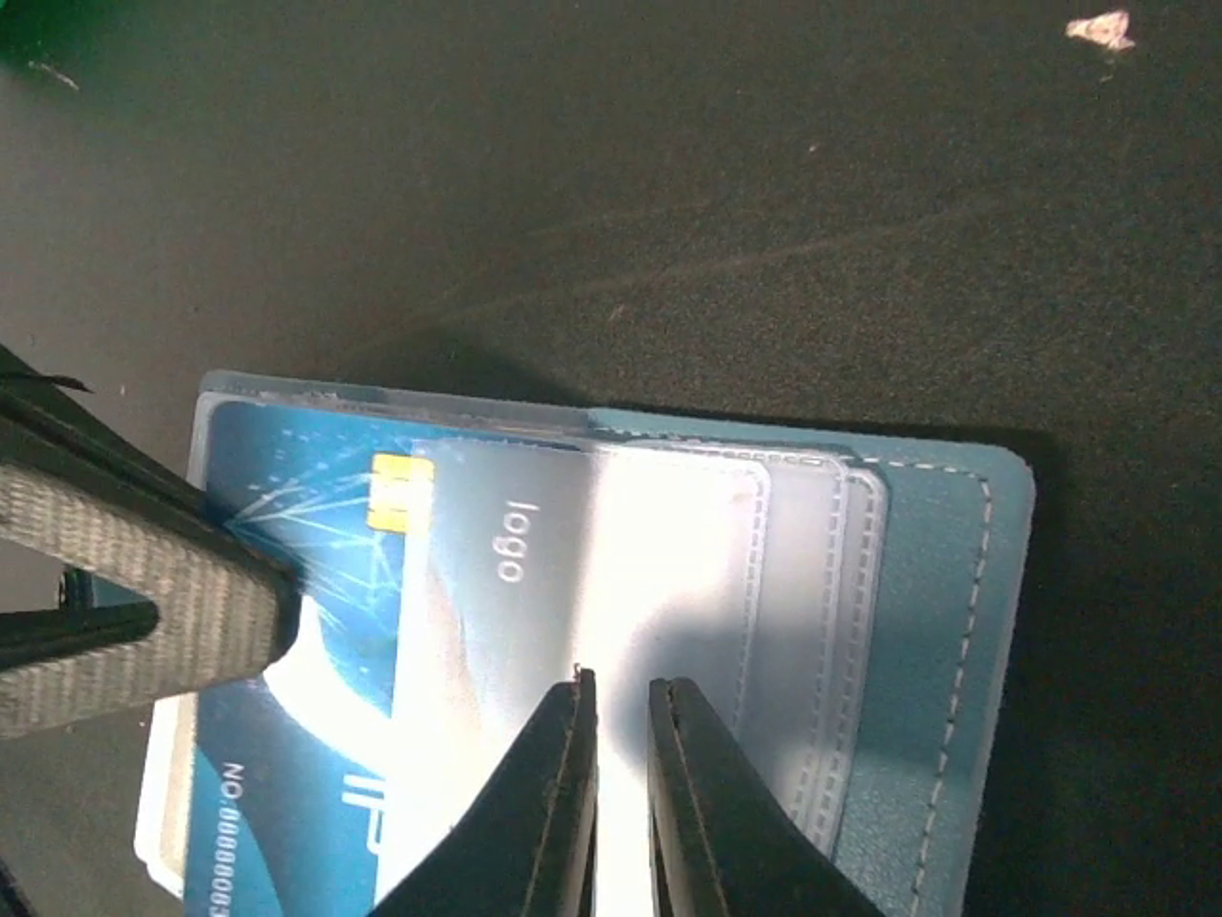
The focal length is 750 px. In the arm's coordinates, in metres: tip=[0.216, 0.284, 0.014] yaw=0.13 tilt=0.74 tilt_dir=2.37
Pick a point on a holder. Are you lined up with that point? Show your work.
Holder: pixel (936, 650)
Spot straight below the gripper: (629, 719)
Error right in the image ≈ 0.037 m
Error up in the image ≈ 0.010 m
Image right, in the arm's axes = (cos(yaw), sin(yaw)) = (cos(0.13), sin(0.13)) = (0.992, 0.130)
Image up, in the arm's axes = (-sin(yaw), cos(yaw)) = (-0.130, 0.992)
Move = error right * image right + error up * image up = 0.037 * (0.992, 0.130) + 0.010 * (-0.130, 0.992) = (0.035, 0.015) m
Goal = tip + move = (0.216, 0.284) + (0.035, 0.015) = (0.251, 0.299) m
Distance to move = sqrt(0.035^2 + 0.015^2) = 0.038 m
Lined up (within 0.02 m)? 0.038 >= 0.02, so no
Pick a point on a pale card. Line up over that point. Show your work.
Pale card: pixel (516, 574)
Spot straight below the gripper: (629, 719)
Error right in the image ≈ -0.015 m
Error up in the image ≈ 0.019 m
Image right, in the arm's axes = (cos(yaw), sin(yaw)) = (cos(0.13), sin(0.13)) = (0.992, 0.130)
Image up, in the arm's axes = (-sin(yaw), cos(yaw)) = (-0.130, 0.992)
Move = error right * image right + error up * image up = -0.015 * (0.992, 0.130) + 0.019 * (-0.130, 0.992) = (-0.017, 0.017) m
Goal = tip + move = (0.216, 0.284) + (-0.017, 0.017) = (0.199, 0.301) m
Distance to move = sqrt((-0.017)^2 + 0.017^2) = 0.024 m
Lined up to begin with (within 0.02 m)? 0.024 >= 0.02, so no
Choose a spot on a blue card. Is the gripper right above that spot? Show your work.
Blue card: pixel (287, 793)
Spot straight below the gripper: (629, 719)
Error right in the image ≈ -0.051 m
Error up in the image ≈ -0.014 m
Image right, in the arm's axes = (cos(yaw), sin(yaw)) = (cos(0.13), sin(0.13)) = (0.992, 0.130)
Image up, in the arm's axes = (-sin(yaw), cos(yaw)) = (-0.130, 0.992)
Move = error right * image right + error up * image up = -0.051 * (0.992, 0.130) + (-0.014) * (-0.130, 0.992) = (-0.049, -0.021) m
Goal = tip + move = (0.216, 0.284) + (-0.049, -0.021) = (0.167, 0.263) m
Distance to move = sqrt((-0.049)^2 + (-0.021)^2) = 0.053 m
Lined up (within 0.02 m)? 0.053 >= 0.02, so no
